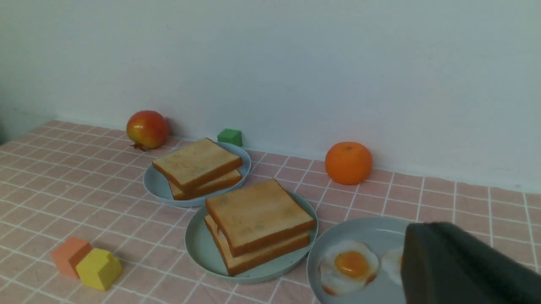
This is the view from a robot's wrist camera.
Question: From this vantage point, how far off is the point at column 35, row 189 (centimetres)?
Answer: 69.4 cm

Question: Between the point at column 449, row 31 and the point at column 385, row 112, how far is it (centimetres)?
Answer: 15.0 cm

Question: Is it more than 46 cm from the camera to the point at column 300, row 203? True or false?
Answer: true

Question: Estimate depth: the point at column 232, row 206. Report lengths in centimetres.
Answer: 53.4 cm

Question: So is the point at column 15, row 270 further from the camera than 20 cm, would you say? True or false?
Answer: true

Question: How distant is the point at column 15, row 270 from the point at column 117, row 199 (centimetres)?
Answer: 17.3 cm

